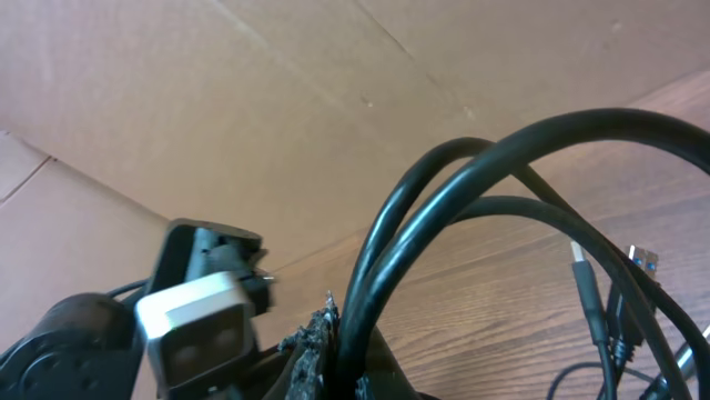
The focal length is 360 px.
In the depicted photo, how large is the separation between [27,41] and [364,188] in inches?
24.61

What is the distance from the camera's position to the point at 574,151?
1.597 ft

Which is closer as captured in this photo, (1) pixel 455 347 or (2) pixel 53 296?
(1) pixel 455 347

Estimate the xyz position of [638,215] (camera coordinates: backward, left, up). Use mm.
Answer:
(-382, -307, -18)

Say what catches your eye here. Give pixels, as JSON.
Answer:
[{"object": "silver-tipped plug", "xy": [578, 257]}]

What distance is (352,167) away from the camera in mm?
668

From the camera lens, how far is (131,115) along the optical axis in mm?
683

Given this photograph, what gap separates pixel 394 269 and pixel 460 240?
52.5 centimetres

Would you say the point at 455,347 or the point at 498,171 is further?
the point at 455,347

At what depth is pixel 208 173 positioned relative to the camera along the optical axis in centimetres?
78.6

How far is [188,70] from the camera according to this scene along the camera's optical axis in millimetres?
567

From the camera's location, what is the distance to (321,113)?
1.908ft

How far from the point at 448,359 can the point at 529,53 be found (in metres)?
0.402

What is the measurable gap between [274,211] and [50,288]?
0.563m

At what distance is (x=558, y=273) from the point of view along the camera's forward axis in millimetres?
418

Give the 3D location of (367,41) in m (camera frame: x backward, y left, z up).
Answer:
(-0.469, -0.020, 0.204)

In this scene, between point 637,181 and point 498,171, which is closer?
point 498,171

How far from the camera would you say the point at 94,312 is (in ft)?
0.800
